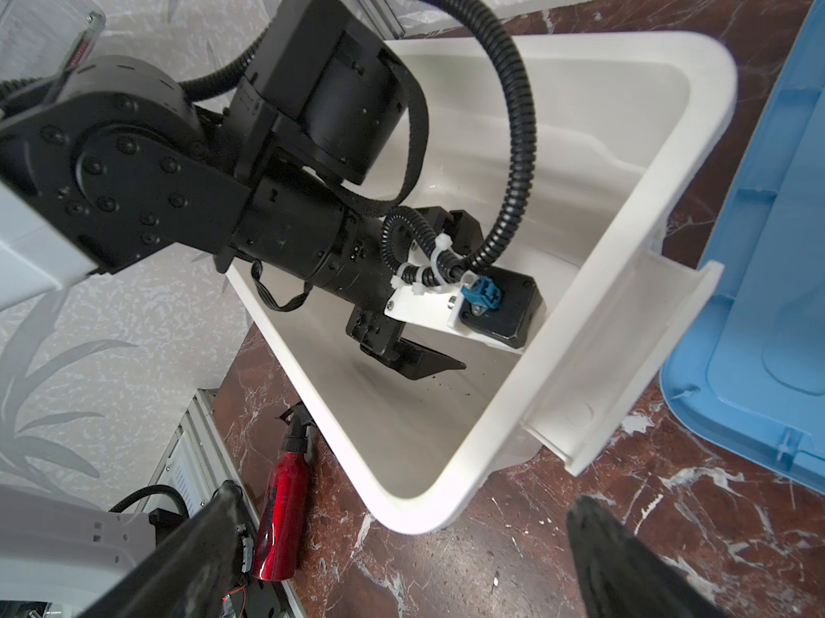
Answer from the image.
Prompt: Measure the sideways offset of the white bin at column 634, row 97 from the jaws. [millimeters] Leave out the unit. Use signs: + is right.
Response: 116

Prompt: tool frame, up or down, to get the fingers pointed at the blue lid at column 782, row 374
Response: down

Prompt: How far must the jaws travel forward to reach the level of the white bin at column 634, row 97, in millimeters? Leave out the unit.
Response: 128

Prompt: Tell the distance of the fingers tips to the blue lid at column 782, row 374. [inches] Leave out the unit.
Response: 10.5

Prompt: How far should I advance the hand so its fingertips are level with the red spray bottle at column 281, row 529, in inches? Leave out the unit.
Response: 7.2

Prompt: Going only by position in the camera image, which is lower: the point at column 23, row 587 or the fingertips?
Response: the point at column 23, row 587

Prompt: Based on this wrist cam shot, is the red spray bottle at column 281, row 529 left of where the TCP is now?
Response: yes

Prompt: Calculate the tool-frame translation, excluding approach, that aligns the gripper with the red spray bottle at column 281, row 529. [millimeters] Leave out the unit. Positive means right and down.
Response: (-124, 286)

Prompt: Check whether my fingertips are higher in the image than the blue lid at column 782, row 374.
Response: no

